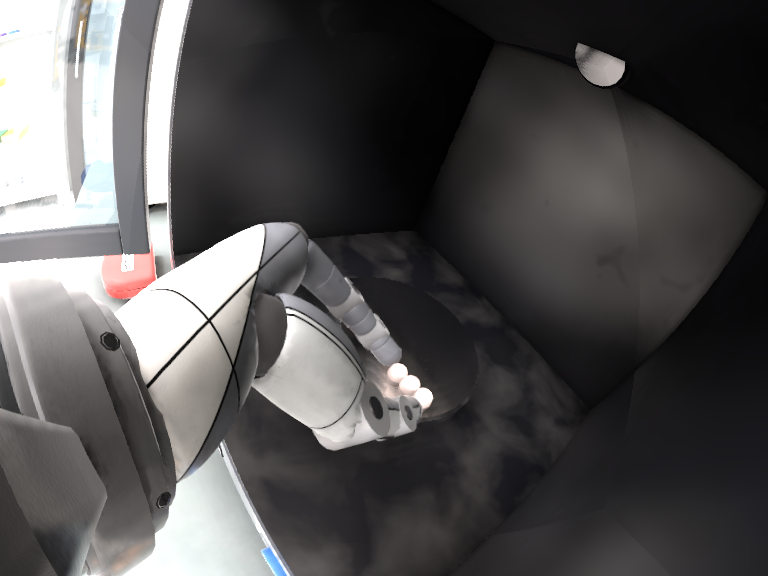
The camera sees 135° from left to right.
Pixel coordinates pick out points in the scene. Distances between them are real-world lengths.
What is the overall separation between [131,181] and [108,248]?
6.6 cm

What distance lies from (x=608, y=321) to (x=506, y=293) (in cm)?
10.5

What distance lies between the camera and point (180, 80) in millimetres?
145

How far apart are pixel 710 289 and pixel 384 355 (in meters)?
0.24

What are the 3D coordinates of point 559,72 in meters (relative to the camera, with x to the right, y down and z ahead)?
(0.153, -0.188, 0.211)

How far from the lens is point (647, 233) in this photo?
18.9 cm

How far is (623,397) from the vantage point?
178mm

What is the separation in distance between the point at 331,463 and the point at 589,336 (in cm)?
22.9

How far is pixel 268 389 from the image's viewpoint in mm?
85

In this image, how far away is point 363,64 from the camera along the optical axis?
208 millimetres

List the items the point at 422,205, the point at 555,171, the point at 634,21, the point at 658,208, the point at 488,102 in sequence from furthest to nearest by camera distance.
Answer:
the point at 422,205
the point at 488,102
the point at 555,171
the point at 658,208
the point at 634,21

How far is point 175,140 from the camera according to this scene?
6.70 inches

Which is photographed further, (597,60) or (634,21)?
(597,60)

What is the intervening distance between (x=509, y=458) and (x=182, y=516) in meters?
0.23

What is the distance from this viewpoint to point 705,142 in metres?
0.13

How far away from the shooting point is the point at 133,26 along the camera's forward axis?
109 millimetres

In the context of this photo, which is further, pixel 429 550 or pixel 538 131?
pixel 538 131

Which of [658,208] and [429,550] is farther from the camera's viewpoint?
[658,208]

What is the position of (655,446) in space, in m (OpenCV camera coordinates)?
(0.100, 0.058, 0.080)

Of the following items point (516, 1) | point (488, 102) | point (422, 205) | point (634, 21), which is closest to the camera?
point (634, 21)

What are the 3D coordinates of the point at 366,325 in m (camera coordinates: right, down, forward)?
(-0.010, 0.021, 0.178)

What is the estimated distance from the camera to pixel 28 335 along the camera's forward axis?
0.083 feet

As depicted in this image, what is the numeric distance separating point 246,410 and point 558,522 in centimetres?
16.2
